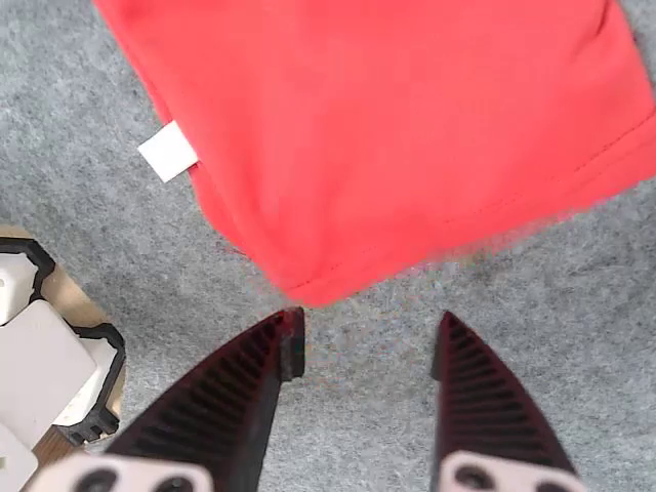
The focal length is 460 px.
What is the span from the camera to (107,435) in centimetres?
27.8

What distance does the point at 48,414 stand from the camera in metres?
0.18

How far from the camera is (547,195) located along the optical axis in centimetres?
17.0

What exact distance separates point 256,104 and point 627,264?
157mm

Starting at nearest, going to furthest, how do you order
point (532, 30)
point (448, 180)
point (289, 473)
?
point (532, 30) < point (448, 180) < point (289, 473)

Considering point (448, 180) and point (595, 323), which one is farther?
point (595, 323)

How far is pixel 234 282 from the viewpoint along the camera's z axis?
0.694 ft

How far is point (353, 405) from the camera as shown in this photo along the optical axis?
0.24 meters

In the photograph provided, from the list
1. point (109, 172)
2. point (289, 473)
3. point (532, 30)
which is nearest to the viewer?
point (532, 30)

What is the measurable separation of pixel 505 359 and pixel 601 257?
62 mm

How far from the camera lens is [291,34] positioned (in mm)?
158

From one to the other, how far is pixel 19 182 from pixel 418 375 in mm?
200

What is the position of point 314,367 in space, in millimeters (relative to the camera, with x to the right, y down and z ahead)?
(-12, 60, 230)

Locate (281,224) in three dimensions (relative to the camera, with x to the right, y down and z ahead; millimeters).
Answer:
(-23, -9, 184)

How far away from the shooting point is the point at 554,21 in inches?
5.74

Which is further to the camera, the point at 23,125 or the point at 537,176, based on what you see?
the point at 23,125

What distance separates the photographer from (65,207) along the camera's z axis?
0.20 meters

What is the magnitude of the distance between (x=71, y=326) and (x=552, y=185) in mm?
240

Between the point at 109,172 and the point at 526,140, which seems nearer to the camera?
the point at 526,140

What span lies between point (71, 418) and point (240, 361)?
0.20 meters

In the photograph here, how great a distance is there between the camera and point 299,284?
0.20 metres

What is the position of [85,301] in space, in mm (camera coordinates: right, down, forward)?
(-127, 28, 233)

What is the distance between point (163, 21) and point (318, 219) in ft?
0.29
